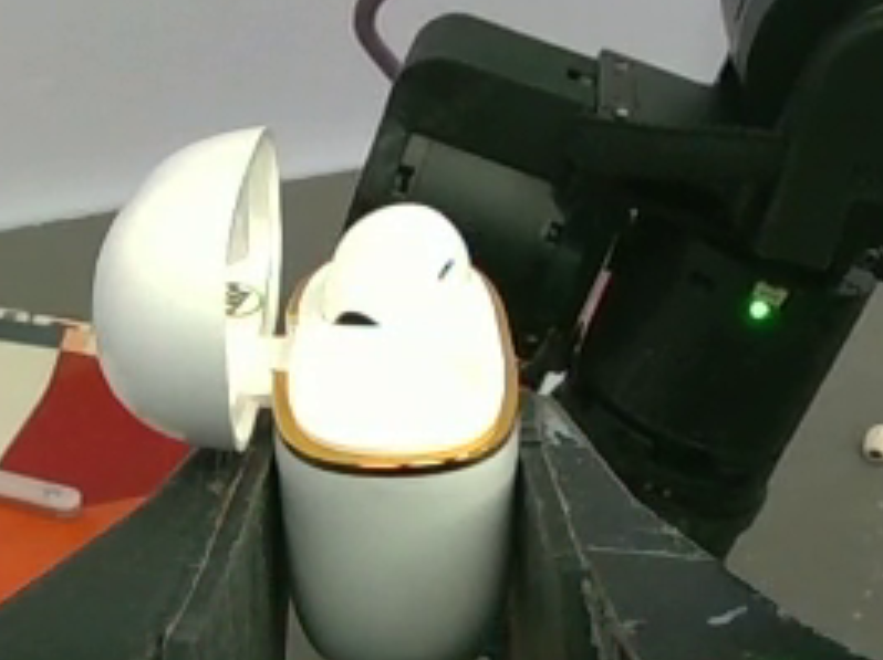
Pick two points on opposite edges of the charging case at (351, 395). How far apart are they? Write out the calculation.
Actual span ≈ 5.0 cm
Edge pixels: (167, 163), (502, 587)
Apparent span = √((502 - 167)² + (587 - 163)²) = 540 px
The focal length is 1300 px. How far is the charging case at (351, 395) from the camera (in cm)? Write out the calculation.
Depth = focal length · actual span / apparent span = 1300 · 5.0 / 540 = 12.0 cm
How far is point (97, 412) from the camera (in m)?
0.58
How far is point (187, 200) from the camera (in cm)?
11.8
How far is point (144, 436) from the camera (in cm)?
56.4
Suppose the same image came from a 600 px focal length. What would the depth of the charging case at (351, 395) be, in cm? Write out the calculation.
Depth = focal length · actual span / apparent span = 600 · 5.0 / 540 = 5.6 cm
